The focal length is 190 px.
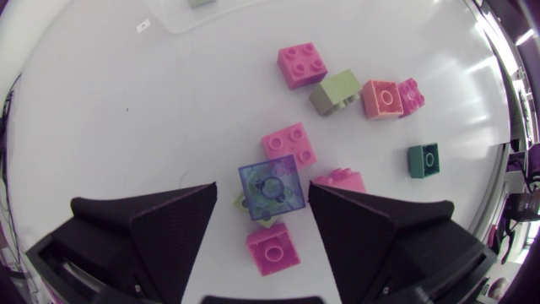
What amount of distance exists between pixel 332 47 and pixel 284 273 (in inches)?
8.49

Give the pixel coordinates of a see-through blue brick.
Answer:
(272,186)

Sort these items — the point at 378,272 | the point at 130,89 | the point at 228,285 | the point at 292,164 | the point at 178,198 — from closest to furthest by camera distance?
the point at 378,272, the point at 178,198, the point at 292,164, the point at 228,285, the point at 130,89

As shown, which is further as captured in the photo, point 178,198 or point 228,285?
point 228,285

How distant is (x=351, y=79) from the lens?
12.9 centimetres

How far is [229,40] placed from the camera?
0.17 m

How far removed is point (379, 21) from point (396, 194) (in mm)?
205

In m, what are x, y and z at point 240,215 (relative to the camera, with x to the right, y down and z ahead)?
(-0.018, 0.062, 0.143)

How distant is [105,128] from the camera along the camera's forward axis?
151 millimetres

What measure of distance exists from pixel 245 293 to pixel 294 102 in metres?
0.18

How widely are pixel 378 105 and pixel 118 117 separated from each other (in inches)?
9.68

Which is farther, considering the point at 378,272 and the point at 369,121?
the point at 369,121

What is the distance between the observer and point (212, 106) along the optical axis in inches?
6.12

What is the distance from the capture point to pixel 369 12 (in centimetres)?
17.8

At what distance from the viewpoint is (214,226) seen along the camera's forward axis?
0.14 m

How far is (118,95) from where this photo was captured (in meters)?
0.16

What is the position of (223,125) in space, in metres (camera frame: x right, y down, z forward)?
(-0.032, -0.010, 0.153)

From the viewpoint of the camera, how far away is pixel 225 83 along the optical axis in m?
0.16
